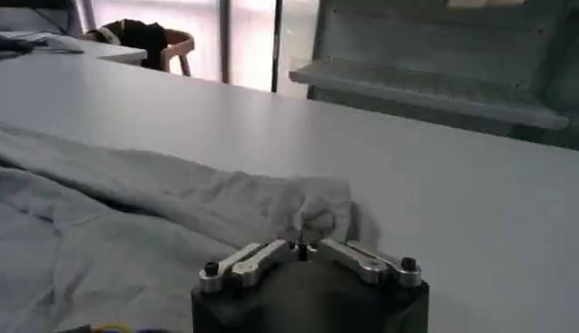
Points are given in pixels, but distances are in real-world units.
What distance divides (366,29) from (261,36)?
68.8 cm

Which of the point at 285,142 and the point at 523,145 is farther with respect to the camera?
the point at 523,145

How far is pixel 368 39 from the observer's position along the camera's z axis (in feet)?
4.384

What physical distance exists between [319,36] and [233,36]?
0.669 meters

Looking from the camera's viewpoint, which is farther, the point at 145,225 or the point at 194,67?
the point at 194,67

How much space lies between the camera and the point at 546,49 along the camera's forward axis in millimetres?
1117

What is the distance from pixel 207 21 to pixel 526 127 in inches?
70.95

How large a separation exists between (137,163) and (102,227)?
0.116 metres

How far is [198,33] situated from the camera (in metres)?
1.940

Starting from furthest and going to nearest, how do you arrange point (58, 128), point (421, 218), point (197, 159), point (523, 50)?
1. point (523, 50)
2. point (58, 128)
3. point (197, 159)
4. point (421, 218)

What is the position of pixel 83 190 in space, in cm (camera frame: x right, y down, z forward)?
(-19.6, 1.7, 27.8)

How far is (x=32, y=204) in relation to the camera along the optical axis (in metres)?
0.254

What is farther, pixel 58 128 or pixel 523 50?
pixel 523 50

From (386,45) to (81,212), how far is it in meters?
1.360

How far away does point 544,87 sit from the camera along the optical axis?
110.5 cm

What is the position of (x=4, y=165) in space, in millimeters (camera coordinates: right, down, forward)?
(-299, -7, 308)

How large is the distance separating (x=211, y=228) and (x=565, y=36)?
139.6cm

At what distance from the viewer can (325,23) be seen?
4.533 ft

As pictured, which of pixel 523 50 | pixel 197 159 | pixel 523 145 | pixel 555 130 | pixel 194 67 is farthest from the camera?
pixel 194 67

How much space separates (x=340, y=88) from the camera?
1.078m

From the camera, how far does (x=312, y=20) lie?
1.453 m

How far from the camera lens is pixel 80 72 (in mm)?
666

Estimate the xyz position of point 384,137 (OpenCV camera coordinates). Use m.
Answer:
(0.144, -0.055, 0.470)
